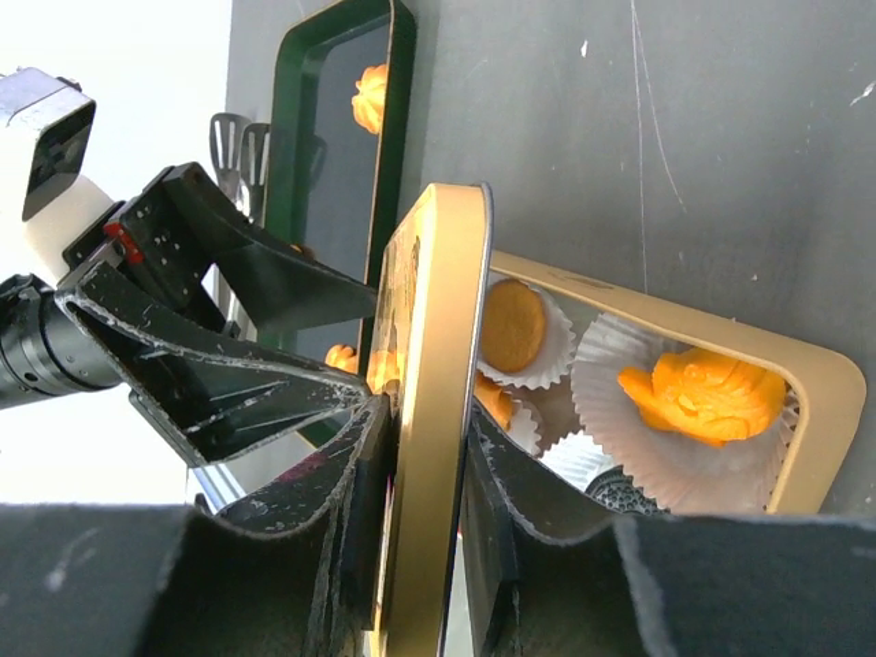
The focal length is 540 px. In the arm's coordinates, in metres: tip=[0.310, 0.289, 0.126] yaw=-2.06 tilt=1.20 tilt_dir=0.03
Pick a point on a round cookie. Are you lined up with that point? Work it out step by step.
Round cookie: pixel (513, 325)
Spot straight below the gripper: (625, 396)
Error right in the image ≈ -0.054 m
Error up in the image ≈ 0.031 m
Image right, in the arm's axes = (cos(yaw), sin(yaw)) = (cos(-2.06), sin(-2.06)) = (-0.470, -0.883)
Image up, in the arm's axes = (-sin(yaw), cos(yaw)) = (0.883, -0.470)
Move = error right * image right + error up * image up = -0.054 * (-0.470, -0.883) + 0.031 * (0.883, -0.470) = (0.053, 0.033) m
Goal = tip + move = (0.310, 0.289) + (0.053, 0.033) = (0.363, 0.322) m
Length of the move = sqrt(0.053^2 + 0.033^2) = 0.062 m
Lined up (within 0.02 m)? 0.062 >= 0.02, so no
